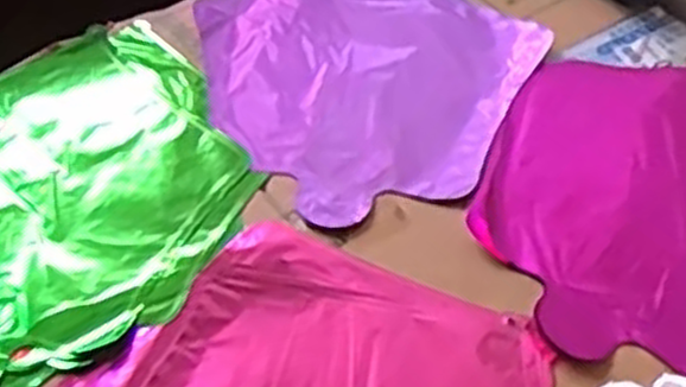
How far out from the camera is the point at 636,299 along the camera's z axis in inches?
20.48

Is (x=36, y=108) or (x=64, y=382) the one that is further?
(x=36, y=108)

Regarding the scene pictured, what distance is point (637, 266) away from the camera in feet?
1.751

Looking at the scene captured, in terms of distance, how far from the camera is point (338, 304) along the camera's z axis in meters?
0.511

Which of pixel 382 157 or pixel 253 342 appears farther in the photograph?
pixel 382 157

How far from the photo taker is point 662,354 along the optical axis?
502 mm

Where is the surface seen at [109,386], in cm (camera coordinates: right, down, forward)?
(-12.3, 10.2, 47.5)

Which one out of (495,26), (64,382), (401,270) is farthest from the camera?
(495,26)

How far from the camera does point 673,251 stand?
543 millimetres

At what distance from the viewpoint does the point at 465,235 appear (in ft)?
1.774

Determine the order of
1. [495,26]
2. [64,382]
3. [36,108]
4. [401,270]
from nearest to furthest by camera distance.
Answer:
[64,382] < [401,270] < [36,108] < [495,26]

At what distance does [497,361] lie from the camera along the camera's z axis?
48.7 cm

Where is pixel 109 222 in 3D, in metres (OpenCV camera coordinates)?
(-0.140, 0.017, 0.544)

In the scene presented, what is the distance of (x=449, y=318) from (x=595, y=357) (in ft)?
0.257

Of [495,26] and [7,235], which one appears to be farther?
[495,26]

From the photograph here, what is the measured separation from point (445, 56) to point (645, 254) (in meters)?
0.203

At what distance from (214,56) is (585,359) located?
31.9 cm

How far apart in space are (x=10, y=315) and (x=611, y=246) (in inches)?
13.59

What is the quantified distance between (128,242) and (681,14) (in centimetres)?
43.0

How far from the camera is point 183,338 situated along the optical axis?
0.492 m

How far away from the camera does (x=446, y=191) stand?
1.856 feet

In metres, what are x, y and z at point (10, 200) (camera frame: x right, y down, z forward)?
(-0.206, 0.004, 0.555)

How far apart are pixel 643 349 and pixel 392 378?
137 mm
